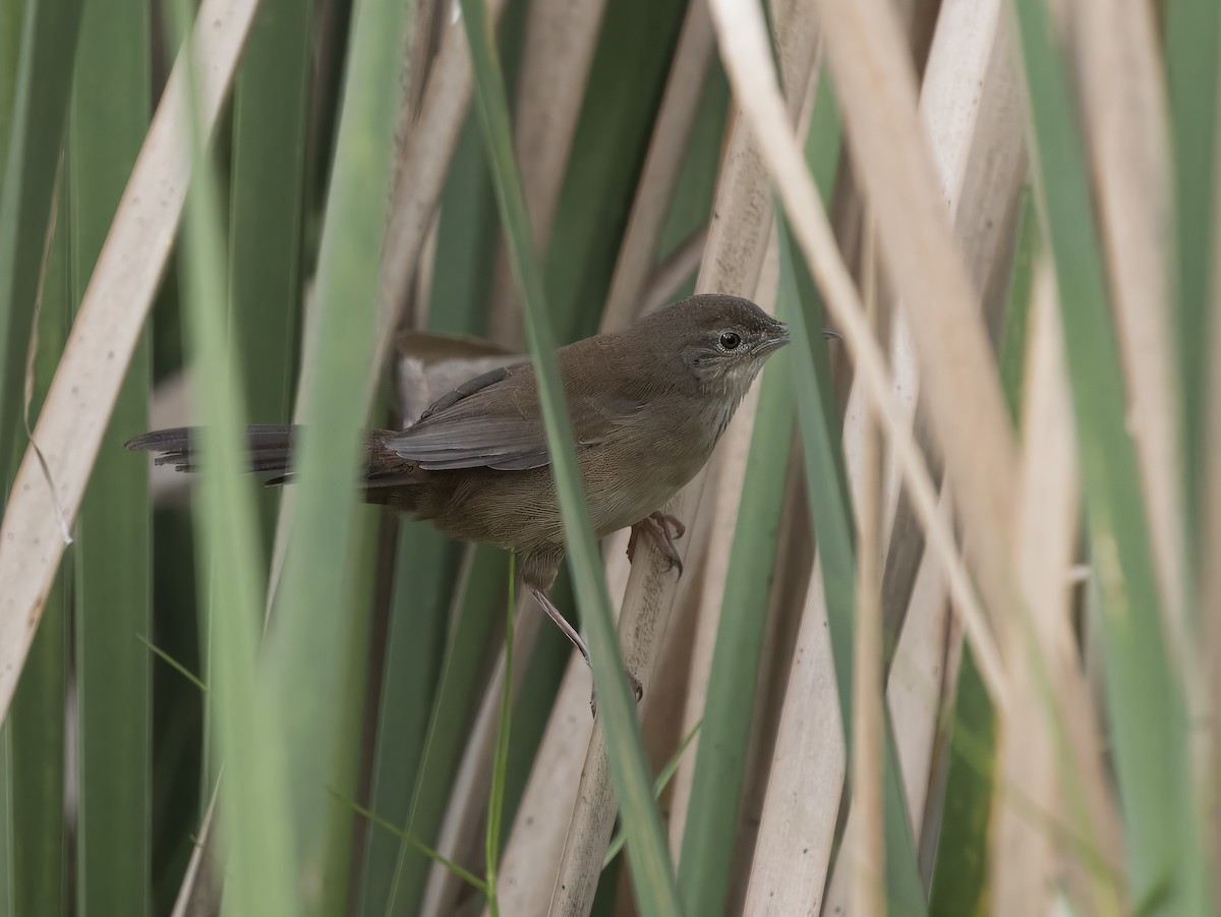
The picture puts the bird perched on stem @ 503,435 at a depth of 0.429 metres.
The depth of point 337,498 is 0.241 metres.
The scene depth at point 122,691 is 0.368 metres.
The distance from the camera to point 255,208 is 0.384 metres.
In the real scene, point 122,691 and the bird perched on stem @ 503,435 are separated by 0.107 metres, point to point.
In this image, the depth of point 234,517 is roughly 0.234 metres.
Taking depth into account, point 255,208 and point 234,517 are 0.164 metres apart.
